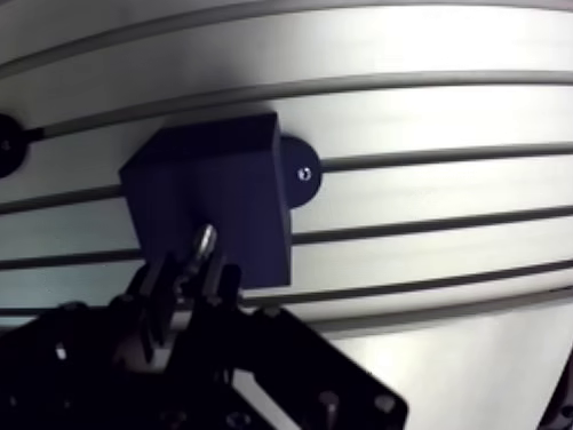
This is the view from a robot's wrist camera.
estimated depth of the spot at (488, 176) (cm) ... 27.4
the spot at (558, 340) depth (from camera) (cm) ... 32.7
depth reading for the spot at (219, 94) (cm) ... 25.7
closest between the spot at (400, 47) and the spot at (444, 154) ... spot at (400, 47)
